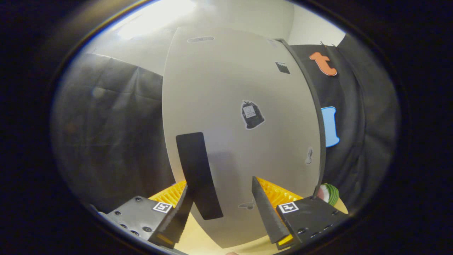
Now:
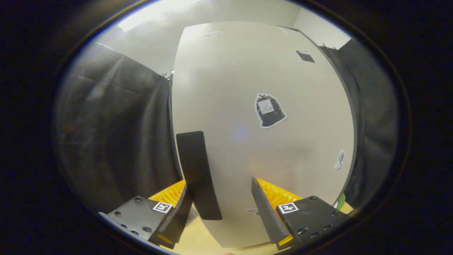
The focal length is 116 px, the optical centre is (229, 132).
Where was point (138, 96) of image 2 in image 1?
[157, 103]
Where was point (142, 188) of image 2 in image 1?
[160, 178]
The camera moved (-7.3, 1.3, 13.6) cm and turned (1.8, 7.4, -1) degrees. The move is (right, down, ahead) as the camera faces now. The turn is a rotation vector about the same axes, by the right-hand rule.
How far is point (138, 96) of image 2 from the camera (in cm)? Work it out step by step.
In image 1: (157, 103)
Lens distortion: too large to triangulate
Estimated depth ≈ 55.9 cm
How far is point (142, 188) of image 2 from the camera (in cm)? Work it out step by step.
In image 1: (160, 178)
Lens distortion: too large to triangulate
Estimated depth ≈ 46.5 cm
